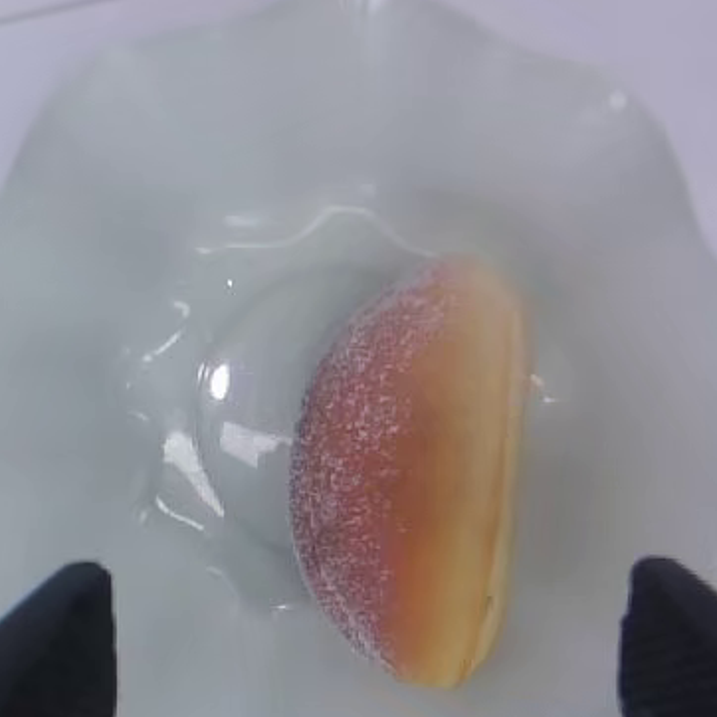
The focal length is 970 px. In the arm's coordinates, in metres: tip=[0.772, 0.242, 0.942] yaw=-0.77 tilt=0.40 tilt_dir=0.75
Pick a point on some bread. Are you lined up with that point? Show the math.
Bread: at (409, 434)
Where the gripper would land: (352, 517)
Offset right in the picture ≈ 0.014 m
Offset up in the picture ≈ 0.020 m
Picture right, in the arm's axes = (cos(yaw), sin(yaw)) = (cos(-0.77), sin(-0.77)) = (0.718, -0.696)
Picture up, in the arm's axes = (-sin(yaw), cos(yaw)) = (0.696, 0.718)
Move = offset right × picture right + offset up × picture up = 0.014 × (0.718, -0.696) + 0.020 × (0.696, 0.718) = (0.024, 0.005) m
New position = tip + move = (0.772, 0.242) + (0.024, 0.005) = (0.796, 0.247) m
Length of the move = √(0.024² + 0.005²) = 0.025 m
Lined up (within 0.02 m)? 0.025 ≥ 0.02, so no
